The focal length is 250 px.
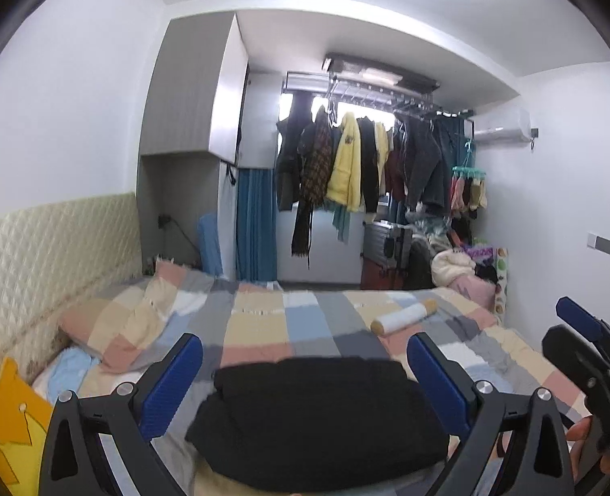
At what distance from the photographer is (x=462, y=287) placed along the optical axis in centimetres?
177.3

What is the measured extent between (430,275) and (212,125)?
2.161 meters

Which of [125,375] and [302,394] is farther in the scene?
[125,375]

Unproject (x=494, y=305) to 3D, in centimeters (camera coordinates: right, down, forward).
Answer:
(167.4, 48.1, 168.0)

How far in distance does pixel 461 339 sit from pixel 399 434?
71.8 centimetres

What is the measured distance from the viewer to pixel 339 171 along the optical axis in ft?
5.194

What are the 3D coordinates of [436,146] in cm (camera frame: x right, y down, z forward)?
(102.8, -80.9, 164.8)

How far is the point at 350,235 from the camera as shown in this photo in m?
2.755

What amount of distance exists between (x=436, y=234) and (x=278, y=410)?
2295mm

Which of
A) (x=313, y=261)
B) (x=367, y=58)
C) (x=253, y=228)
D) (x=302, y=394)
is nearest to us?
(x=302, y=394)

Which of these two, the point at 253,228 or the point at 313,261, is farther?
the point at 313,261

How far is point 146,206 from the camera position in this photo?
1.352 m

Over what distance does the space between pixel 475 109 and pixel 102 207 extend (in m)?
3.307

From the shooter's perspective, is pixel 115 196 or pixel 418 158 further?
pixel 418 158

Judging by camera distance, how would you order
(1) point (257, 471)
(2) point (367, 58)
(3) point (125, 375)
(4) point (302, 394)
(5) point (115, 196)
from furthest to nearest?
(2) point (367, 58)
(5) point (115, 196)
(3) point (125, 375)
(4) point (302, 394)
(1) point (257, 471)

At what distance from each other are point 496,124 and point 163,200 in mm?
2941

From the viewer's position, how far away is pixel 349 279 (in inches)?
112.70

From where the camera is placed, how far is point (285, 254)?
2706 millimetres

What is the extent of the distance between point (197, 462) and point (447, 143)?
2.342 m

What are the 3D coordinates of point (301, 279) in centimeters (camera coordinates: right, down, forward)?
(-4.4, 35.6, 280.0)

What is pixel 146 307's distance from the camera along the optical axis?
32.09 inches

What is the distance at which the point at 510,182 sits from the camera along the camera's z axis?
1.623 metres

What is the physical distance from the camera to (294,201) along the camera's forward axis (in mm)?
2001
